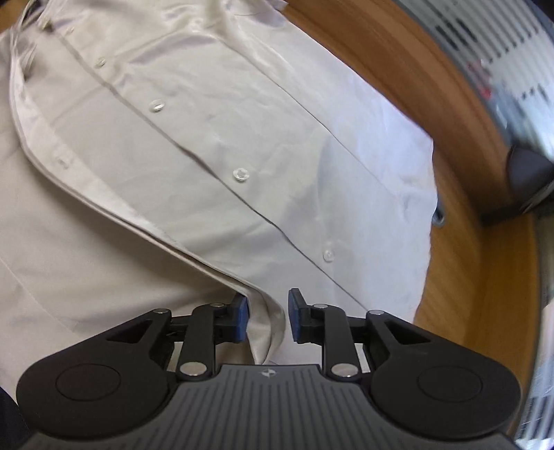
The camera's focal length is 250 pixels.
point (112, 312) z-depth (meters): 0.148
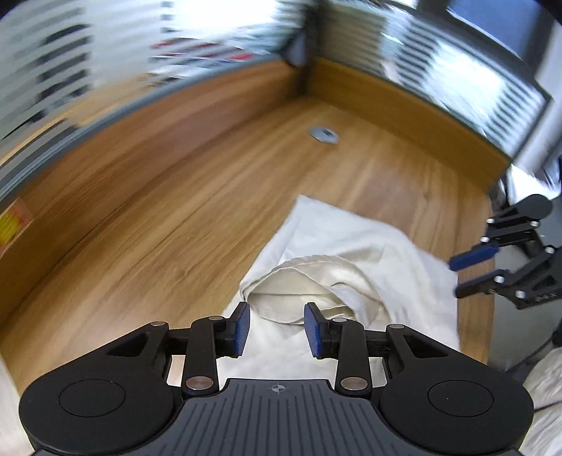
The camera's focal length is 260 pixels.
point (212, 59) z-depth (meters): 0.359
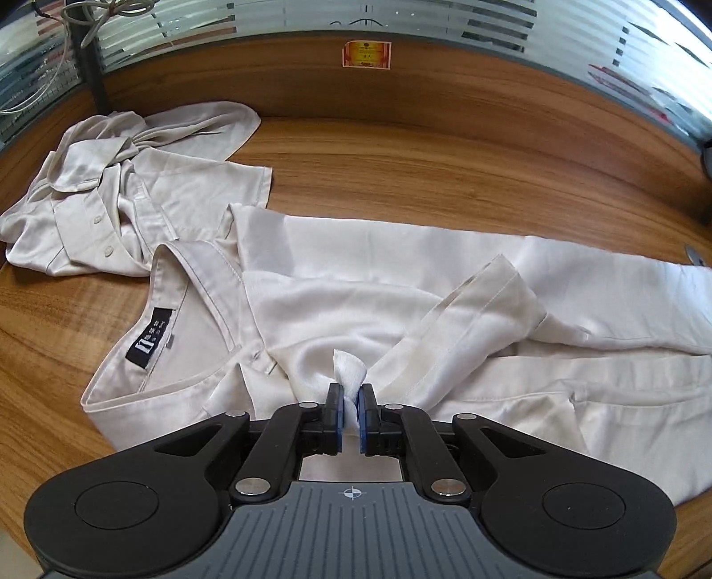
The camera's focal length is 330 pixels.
point (507, 78) z-depth (meters): 0.333
